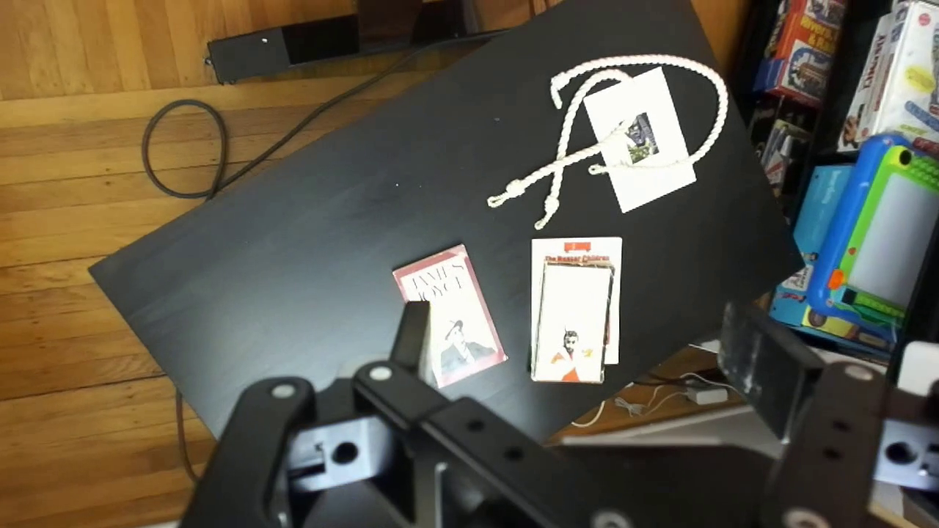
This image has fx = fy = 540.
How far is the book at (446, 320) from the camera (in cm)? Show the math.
Real size ~ 18.5 cm
Edge pixels: (423, 259), (468, 375)
Size in pixels = sqrt((468 - 423)**2 + (375 - 259)**2) = 124 px
Depth = focal length * real size / size in pixels = 540 * 18.5 / 124 = 80.6 cm
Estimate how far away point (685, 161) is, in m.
0.81
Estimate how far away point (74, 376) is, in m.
1.13
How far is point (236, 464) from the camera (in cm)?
8.8
